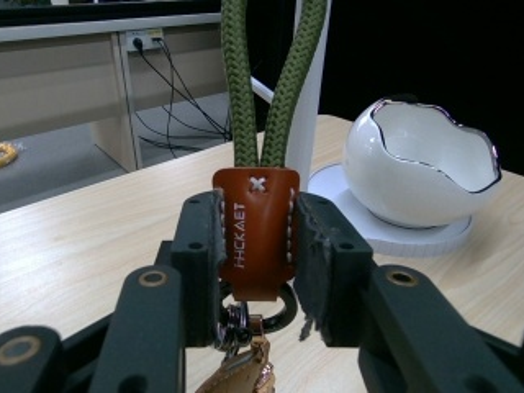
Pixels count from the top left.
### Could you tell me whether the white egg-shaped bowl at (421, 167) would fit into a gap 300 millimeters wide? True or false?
True.

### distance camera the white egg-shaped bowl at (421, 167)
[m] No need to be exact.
0.28 meters or so.

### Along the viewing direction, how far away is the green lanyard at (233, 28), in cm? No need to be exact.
About 10 centimeters.

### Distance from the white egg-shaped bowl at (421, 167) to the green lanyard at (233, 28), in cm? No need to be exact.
Close to 23 centimeters.

